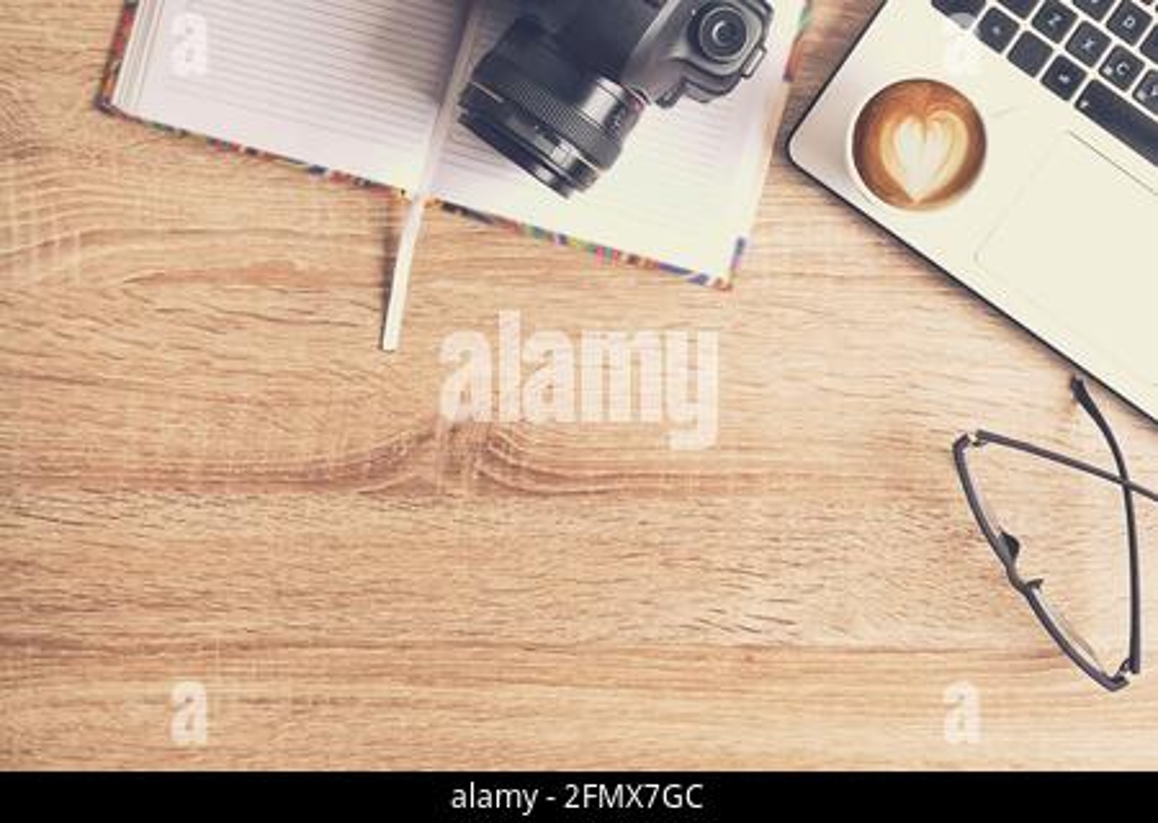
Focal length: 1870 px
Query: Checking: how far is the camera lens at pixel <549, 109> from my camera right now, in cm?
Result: It's roughly 80.3 centimetres from the lens.
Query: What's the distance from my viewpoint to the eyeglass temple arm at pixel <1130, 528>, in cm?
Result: 86.1 centimetres.
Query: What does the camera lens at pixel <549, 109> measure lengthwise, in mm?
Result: About 72 millimetres.
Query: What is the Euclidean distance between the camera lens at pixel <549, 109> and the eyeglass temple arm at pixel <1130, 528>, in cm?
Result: Roughly 33.0 centimetres.
